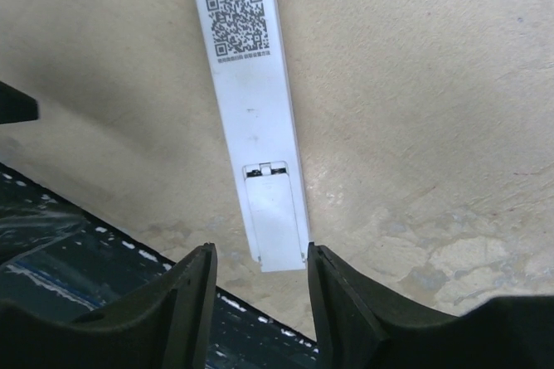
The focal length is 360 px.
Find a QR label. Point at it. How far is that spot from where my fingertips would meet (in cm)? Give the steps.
Where the fingertips would meet: at (262, 247), depth ≈ 14.8 cm
QR label: at (237, 12), depth ≈ 16.0 cm
Forward = object depth − fingertip depth = 16.0 − 14.8 = 1.2 cm
Right of the fingertips ≈ -1.1 cm
Down from the fingertips ≈ -10.2 cm
Total distance = √(forward² + right² + down²) = √(1.2² + (-1.1)² + (-10.2)²) = 10.3 cm
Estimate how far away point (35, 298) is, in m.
0.26
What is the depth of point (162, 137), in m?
0.21
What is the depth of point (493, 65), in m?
0.18
